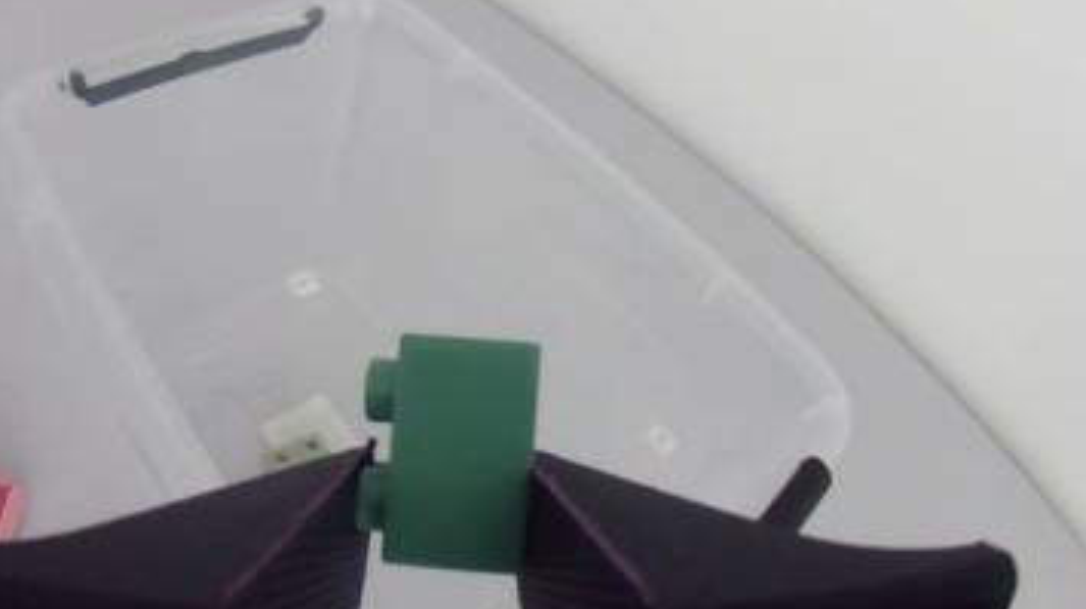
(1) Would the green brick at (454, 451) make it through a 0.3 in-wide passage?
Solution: no
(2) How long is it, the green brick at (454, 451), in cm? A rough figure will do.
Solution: I'd say 3 cm.
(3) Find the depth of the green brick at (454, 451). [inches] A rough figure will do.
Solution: I'd estimate 4 in.
